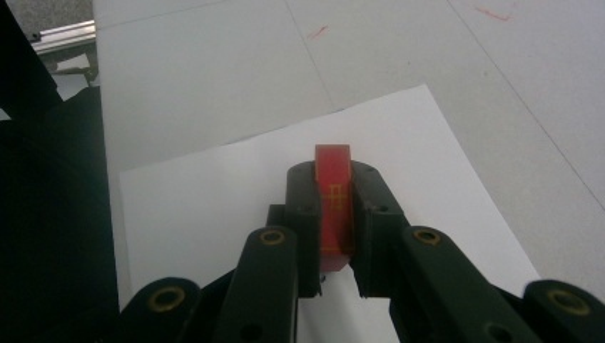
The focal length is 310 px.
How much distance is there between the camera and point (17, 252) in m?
0.126

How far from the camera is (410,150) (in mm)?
141

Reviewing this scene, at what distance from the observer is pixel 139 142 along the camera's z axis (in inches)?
5.58

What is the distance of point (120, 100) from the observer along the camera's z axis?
0.494ft

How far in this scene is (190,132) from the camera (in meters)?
0.145

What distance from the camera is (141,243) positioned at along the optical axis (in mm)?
123

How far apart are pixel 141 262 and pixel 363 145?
10.4cm

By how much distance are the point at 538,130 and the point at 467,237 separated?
0.226 feet

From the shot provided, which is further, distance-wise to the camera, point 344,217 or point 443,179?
point 443,179

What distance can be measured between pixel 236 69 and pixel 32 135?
12.5 centimetres

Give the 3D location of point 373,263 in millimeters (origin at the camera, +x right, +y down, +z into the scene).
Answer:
(17, 23, 76)

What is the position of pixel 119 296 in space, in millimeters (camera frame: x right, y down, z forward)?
(-69, 47, 116)

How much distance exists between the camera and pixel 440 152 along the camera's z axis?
0.462 feet

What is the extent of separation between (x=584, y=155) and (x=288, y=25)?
0.523ft

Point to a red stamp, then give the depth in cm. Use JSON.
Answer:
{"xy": [331, 205], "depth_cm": 9.2}

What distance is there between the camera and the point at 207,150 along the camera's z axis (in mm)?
140

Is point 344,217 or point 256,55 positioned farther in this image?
point 256,55

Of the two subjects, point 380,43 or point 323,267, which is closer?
point 323,267
